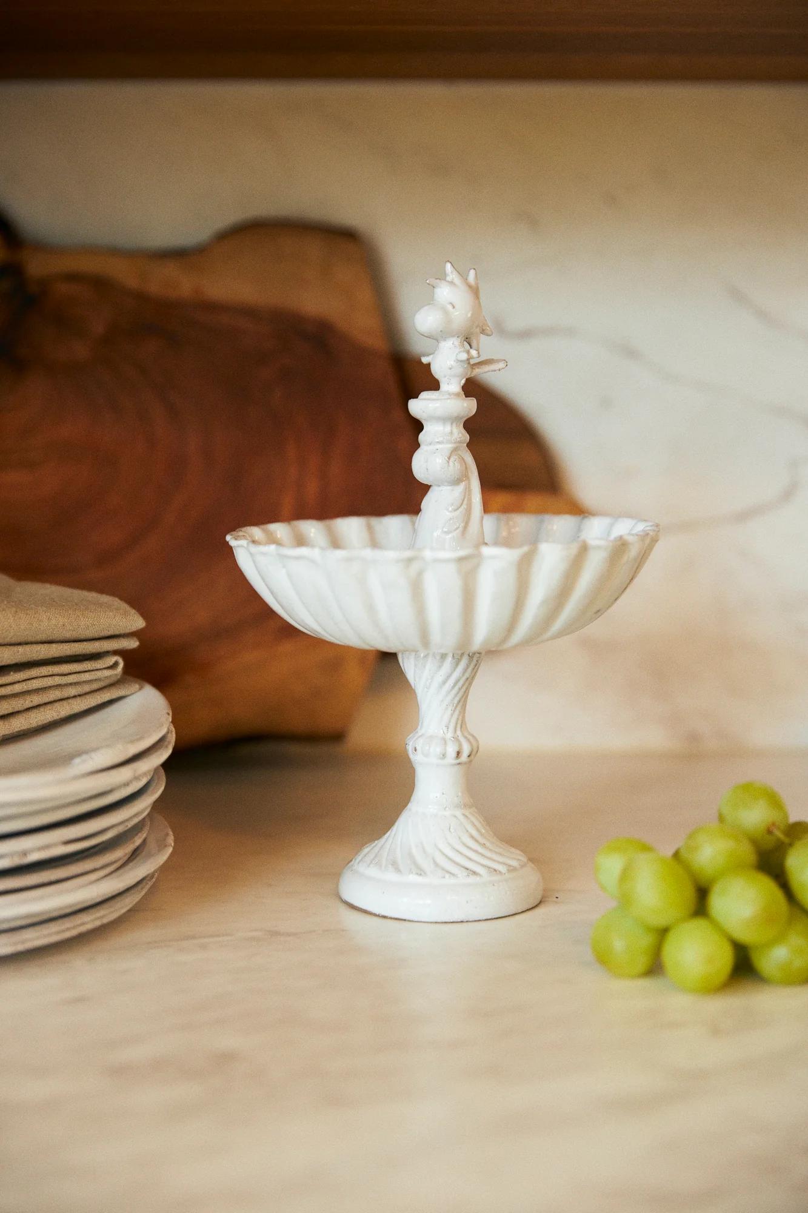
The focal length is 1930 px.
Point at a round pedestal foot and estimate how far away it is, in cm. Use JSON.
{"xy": [442, 893], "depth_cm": 65.1}
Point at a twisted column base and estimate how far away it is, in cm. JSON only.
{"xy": [442, 820], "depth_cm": 66.9}
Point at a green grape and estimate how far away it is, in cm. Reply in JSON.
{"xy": [748, 906], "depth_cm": 57.0}
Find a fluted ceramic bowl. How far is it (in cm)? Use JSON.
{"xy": [442, 583], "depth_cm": 60.8}
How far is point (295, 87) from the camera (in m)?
0.858
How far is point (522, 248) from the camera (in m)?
0.865
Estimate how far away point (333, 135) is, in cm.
86.2
